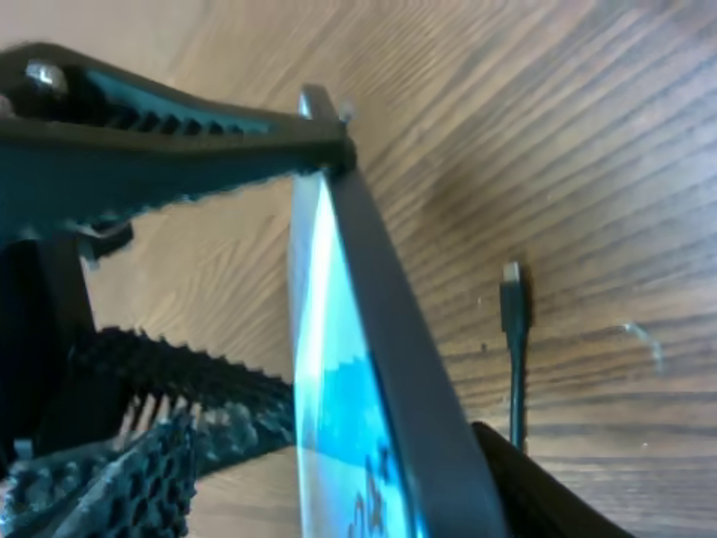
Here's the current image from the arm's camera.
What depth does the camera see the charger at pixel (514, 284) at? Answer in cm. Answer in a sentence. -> The camera depth at the charger at pixel (514, 284) is 19 centimeters.
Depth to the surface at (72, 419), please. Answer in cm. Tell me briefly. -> The surface at (72, 419) sits 13 centimeters from the camera.
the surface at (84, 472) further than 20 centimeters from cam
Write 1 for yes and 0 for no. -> 0
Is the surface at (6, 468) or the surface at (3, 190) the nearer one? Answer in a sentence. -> Of the surface at (6, 468) and the surface at (3, 190), the shallower in depth is the surface at (3, 190).
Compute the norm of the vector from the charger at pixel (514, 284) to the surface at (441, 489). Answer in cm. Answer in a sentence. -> Between the charger at pixel (514, 284) and the surface at (441, 489), the distance is 16 centimeters.
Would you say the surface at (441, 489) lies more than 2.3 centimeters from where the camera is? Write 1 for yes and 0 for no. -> 1
